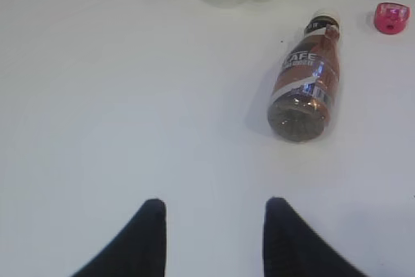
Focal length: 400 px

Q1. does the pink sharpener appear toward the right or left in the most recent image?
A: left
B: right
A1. B

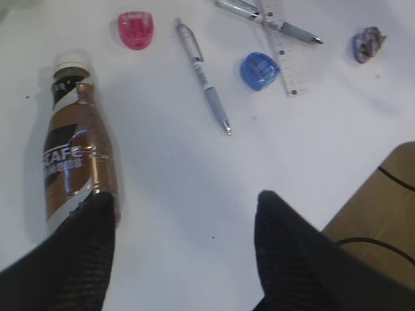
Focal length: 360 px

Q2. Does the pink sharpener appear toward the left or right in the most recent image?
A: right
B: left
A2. B

